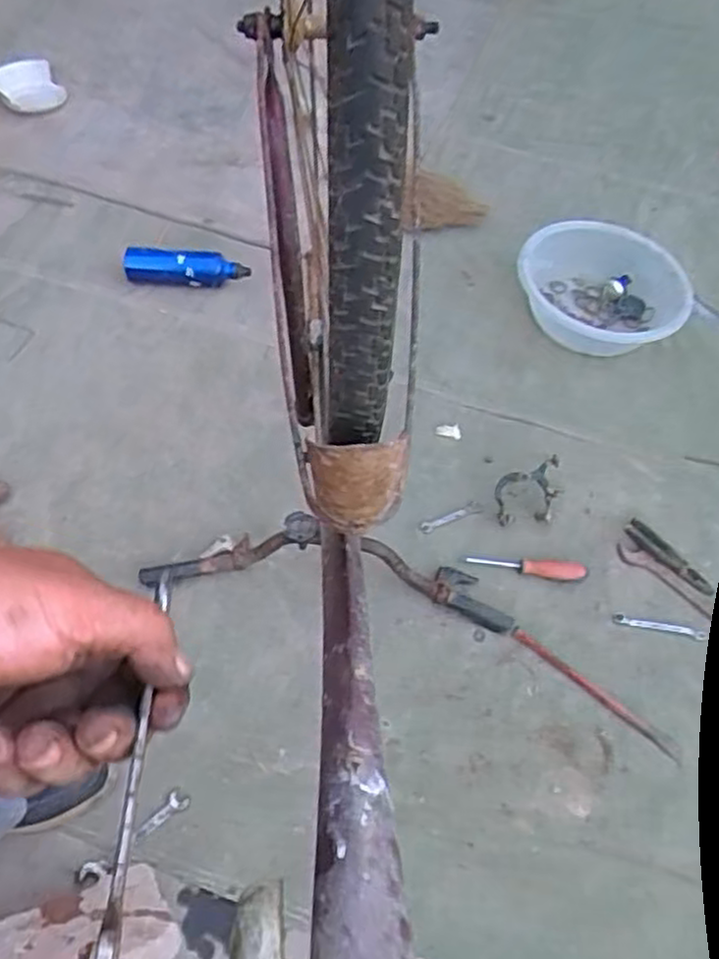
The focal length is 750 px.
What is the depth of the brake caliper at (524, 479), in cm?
119.5
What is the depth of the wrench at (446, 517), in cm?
119.9
